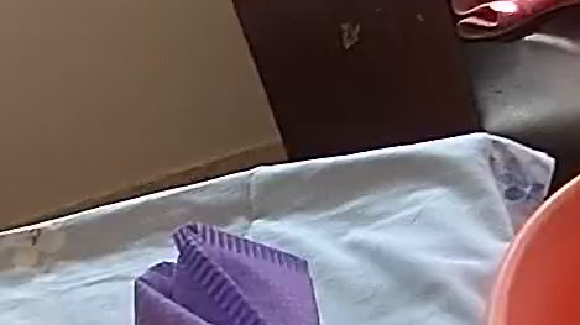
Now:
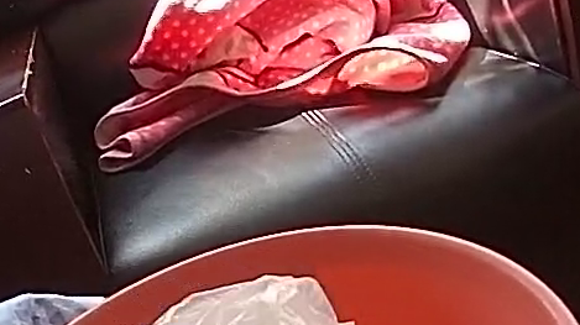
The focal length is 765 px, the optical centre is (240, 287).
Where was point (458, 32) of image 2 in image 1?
out of view
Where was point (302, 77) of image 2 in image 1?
out of view
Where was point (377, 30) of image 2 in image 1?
out of view
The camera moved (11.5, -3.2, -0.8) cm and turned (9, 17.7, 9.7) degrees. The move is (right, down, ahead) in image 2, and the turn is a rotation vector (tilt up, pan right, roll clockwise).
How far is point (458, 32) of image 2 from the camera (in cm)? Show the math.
Match in image 1: out of view, so can't triangulate
Depth by eye ≈ 90.3 cm
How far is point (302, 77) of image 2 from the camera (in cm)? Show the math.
Match in image 1: out of view, so can't triangulate
Depth by eye ≈ 87.9 cm
